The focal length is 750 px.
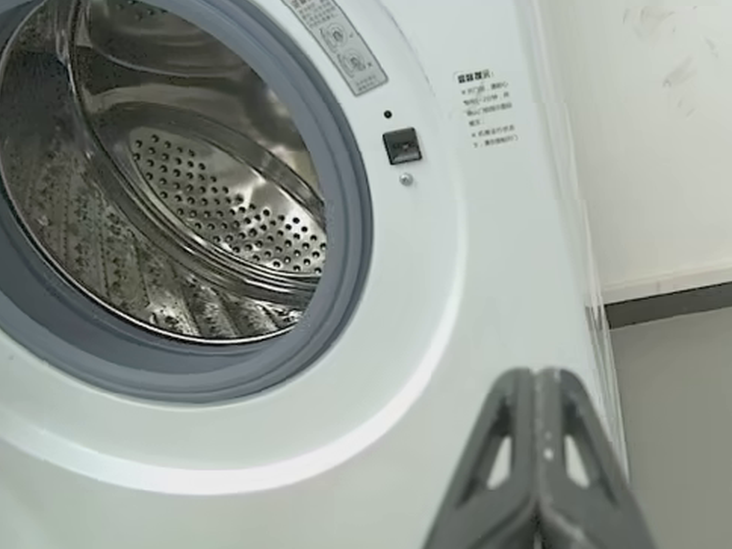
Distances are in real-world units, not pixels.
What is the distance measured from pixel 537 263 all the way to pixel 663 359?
63.1cm

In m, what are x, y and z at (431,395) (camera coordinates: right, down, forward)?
(0.049, 0.093, 0.575)

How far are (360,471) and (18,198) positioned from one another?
13.90 inches

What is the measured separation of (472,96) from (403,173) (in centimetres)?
7.9

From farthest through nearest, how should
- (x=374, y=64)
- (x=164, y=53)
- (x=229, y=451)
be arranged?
(x=164, y=53)
(x=229, y=451)
(x=374, y=64)

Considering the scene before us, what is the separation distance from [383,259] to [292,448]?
19.5cm

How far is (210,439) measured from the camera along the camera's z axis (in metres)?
0.663

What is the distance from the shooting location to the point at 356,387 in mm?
608

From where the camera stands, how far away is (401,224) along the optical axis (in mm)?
542

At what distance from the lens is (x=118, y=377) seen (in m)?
0.663

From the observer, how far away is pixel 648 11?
974 mm

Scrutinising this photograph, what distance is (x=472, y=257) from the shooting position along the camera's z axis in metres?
0.518

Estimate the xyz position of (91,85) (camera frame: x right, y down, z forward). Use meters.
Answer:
(-0.314, -0.218, 0.983)

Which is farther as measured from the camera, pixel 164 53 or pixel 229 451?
pixel 164 53

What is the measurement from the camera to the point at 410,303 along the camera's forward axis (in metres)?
0.566

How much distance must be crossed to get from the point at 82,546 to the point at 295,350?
311 millimetres

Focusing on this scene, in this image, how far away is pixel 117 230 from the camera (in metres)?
1.006

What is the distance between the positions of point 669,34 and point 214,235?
65.3 centimetres

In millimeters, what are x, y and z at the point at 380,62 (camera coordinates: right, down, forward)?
(11, -134, 499)

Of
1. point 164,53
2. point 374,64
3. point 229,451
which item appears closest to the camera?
point 374,64

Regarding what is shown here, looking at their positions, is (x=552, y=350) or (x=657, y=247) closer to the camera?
(x=552, y=350)

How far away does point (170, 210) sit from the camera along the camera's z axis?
3.363ft

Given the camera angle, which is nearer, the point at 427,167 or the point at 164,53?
the point at 427,167
